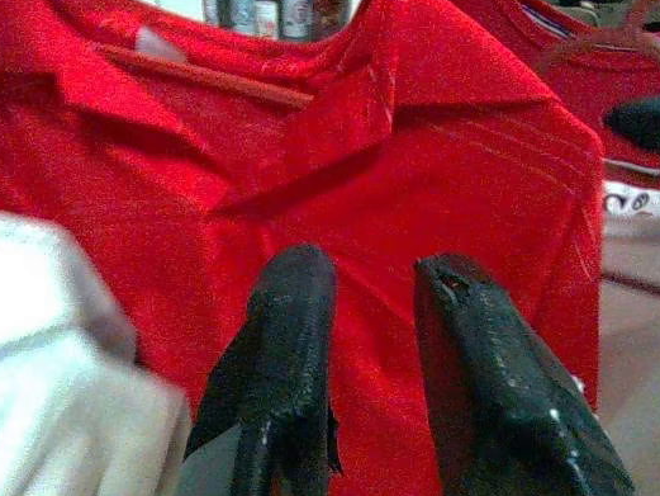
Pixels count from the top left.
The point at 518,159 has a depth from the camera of 20 cm.
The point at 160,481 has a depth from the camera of 21 cm.
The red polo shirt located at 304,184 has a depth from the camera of 24 cm.
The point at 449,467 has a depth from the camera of 7 cm.
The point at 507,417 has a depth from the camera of 6 cm.
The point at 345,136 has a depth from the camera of 22 cm.
